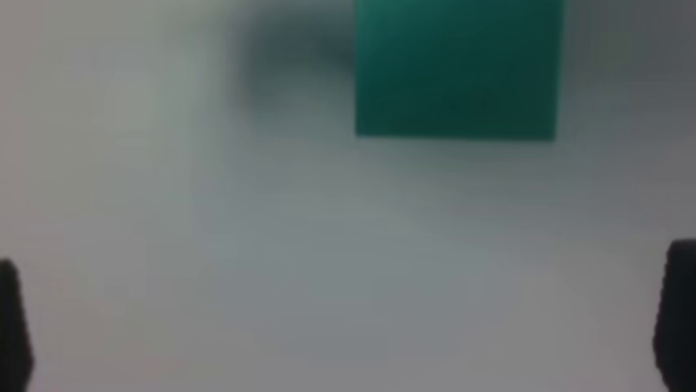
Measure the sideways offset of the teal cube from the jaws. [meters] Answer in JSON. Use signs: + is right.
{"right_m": 0.026}
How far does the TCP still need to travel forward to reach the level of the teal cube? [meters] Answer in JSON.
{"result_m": 0.046}
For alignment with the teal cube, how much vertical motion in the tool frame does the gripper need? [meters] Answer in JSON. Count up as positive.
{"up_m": 0.028}
